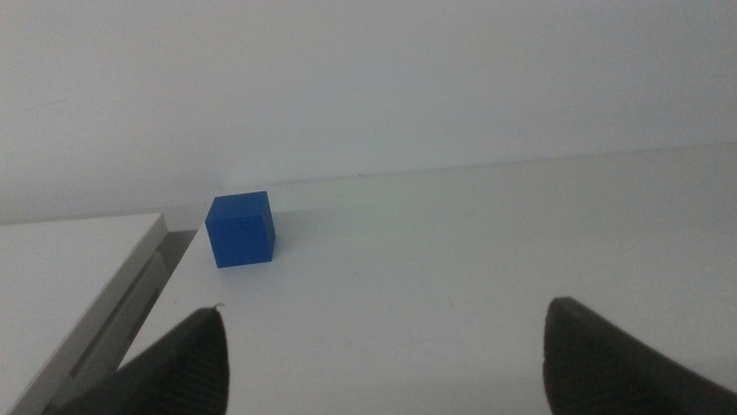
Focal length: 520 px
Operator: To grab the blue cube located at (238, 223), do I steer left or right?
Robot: left
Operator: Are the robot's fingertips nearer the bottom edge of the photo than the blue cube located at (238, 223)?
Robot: yes
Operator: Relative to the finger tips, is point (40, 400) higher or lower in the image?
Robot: lower
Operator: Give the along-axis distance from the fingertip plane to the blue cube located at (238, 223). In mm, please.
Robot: 328
